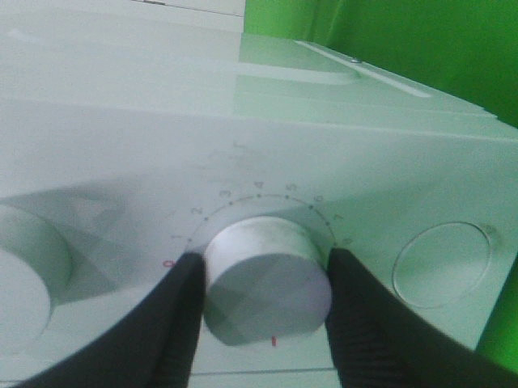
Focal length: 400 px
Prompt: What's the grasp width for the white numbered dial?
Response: 32mm

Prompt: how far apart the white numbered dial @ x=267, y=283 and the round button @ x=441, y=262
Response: 64mm

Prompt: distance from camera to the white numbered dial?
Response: 108mm

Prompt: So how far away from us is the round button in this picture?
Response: 134mm

